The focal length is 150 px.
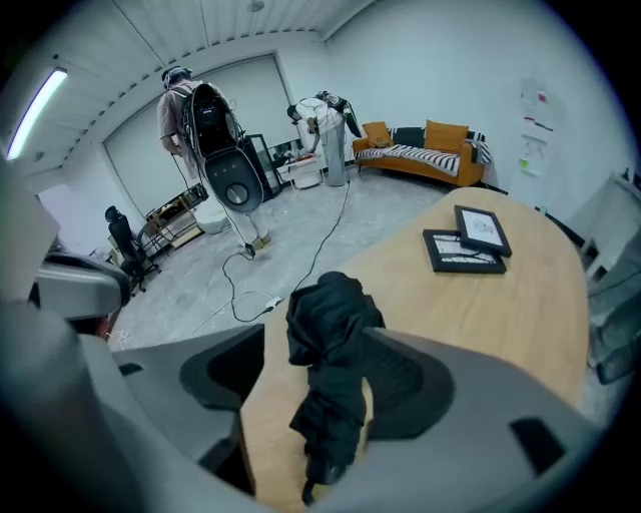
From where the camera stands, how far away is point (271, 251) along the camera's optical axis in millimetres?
1247

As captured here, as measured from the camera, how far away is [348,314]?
16.0 cm

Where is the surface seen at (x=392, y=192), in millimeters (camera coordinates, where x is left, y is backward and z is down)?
(-882, -1469, -707)

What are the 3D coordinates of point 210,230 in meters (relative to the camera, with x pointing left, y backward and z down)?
(1.459, -1.940, -0.382)

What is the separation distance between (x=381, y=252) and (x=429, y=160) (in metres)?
1.64

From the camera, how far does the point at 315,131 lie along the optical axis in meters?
1.59

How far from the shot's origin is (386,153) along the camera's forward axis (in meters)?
1.56

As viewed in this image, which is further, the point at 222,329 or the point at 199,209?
the point at 199,209

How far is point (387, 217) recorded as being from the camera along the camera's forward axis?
3.788 ft

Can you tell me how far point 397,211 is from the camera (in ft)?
3.88

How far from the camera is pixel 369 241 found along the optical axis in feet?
3.30

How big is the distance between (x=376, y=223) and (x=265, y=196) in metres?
1.93

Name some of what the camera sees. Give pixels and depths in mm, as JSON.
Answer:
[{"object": "umbrella", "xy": [326, 332], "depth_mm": 153}]

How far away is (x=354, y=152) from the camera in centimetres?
206.2

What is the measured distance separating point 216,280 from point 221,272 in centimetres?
9.1

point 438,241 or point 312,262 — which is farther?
point 312,262

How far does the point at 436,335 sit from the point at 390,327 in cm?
6.6

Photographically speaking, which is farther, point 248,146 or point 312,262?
point 248,146
